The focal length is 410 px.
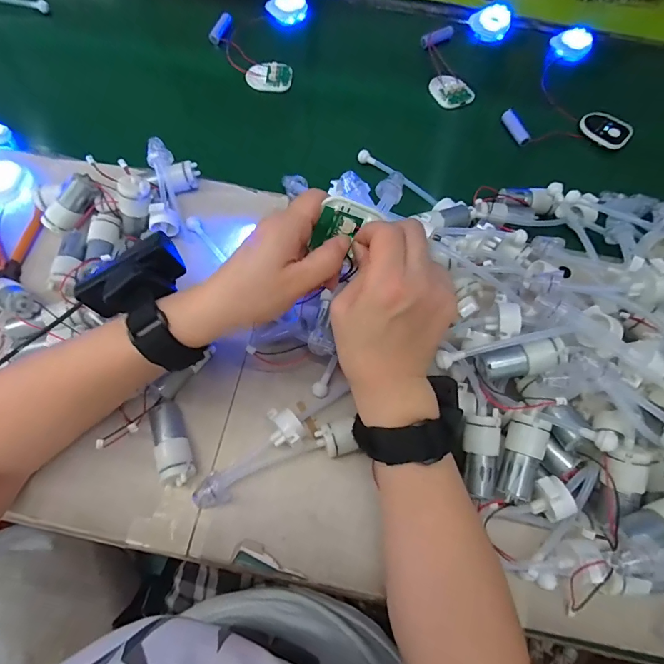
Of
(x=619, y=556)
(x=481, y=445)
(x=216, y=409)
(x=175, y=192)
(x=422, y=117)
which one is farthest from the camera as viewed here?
(x=422, y=117)

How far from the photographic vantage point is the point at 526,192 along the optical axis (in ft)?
1.478

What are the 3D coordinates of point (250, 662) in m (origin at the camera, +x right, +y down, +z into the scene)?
(-0.045, 0.185, 0.231)

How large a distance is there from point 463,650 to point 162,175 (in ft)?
1.499

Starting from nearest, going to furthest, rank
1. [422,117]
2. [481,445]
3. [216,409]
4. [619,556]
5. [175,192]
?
[619,556]
[481,445]
[216,409]
[175,192]
[422,117]

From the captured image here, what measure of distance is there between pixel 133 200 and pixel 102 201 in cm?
4.9

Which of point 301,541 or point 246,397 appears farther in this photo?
point 246,397

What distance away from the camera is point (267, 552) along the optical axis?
12.00 inches

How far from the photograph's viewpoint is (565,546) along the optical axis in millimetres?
289

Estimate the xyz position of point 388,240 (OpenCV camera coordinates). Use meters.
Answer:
(0.034, -0.054, 0.248)

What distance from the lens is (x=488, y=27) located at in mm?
609

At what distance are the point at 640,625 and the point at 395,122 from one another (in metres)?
0.703

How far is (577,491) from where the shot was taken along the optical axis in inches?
11.74

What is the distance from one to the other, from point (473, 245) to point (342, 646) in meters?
0.387

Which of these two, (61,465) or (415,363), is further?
(61,465)

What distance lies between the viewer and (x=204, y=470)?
13.02 inches

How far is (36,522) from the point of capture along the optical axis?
1.030ft

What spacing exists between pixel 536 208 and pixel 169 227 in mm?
385

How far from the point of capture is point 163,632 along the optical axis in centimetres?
23.3

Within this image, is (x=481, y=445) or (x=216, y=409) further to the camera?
(x=216, y=409)

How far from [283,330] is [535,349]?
0.663 ft

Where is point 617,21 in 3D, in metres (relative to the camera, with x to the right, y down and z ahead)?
(0.439, -0.479, 0.642)

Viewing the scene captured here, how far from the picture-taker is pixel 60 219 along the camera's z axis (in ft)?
1.305
